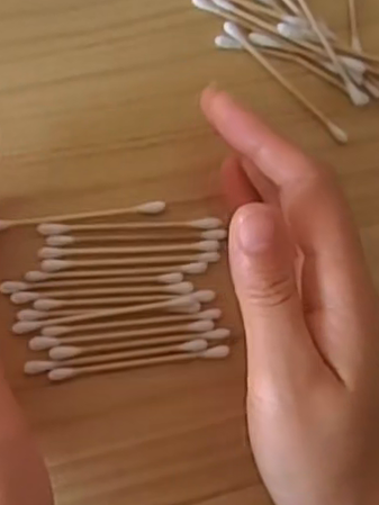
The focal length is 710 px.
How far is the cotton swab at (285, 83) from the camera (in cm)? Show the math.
Opposite edges: (224, 23), (346, 142)
Actual size ~ 7.3 cm
Size in the image = sqrt((346 - 224)**2 + (142 - 23)**2) = 170 px
Depth = focal length * actual size / size in the image = 710 * 7.3 / 170 = 30.5 cm
